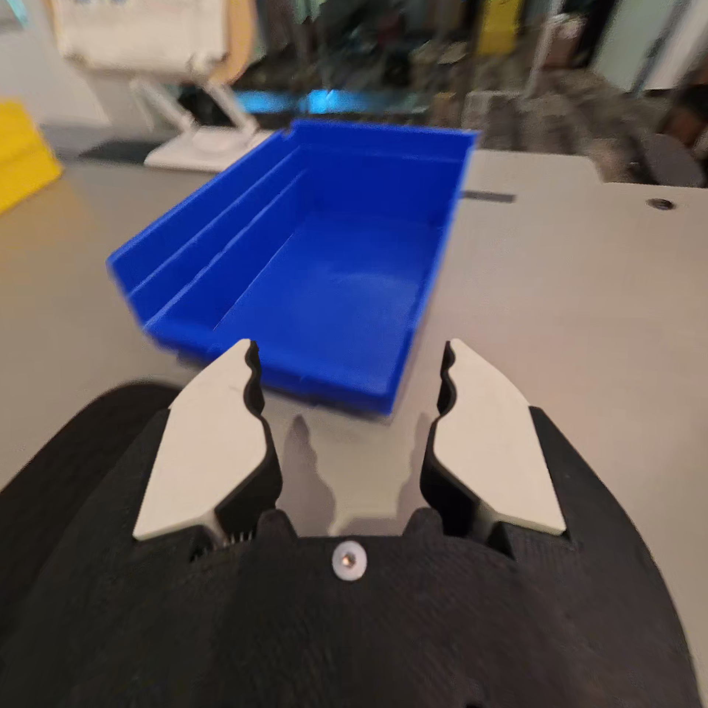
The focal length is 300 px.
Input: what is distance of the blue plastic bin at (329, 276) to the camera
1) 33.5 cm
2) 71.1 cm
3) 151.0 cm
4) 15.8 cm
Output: 1
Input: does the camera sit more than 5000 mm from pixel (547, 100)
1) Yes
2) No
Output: 2
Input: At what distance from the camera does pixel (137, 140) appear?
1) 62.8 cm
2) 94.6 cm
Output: 1
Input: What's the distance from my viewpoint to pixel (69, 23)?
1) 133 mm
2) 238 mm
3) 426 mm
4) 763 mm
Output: 3
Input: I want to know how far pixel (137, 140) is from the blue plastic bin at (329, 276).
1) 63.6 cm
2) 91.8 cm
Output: 1
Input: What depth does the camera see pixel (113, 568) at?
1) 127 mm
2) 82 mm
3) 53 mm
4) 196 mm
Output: 3
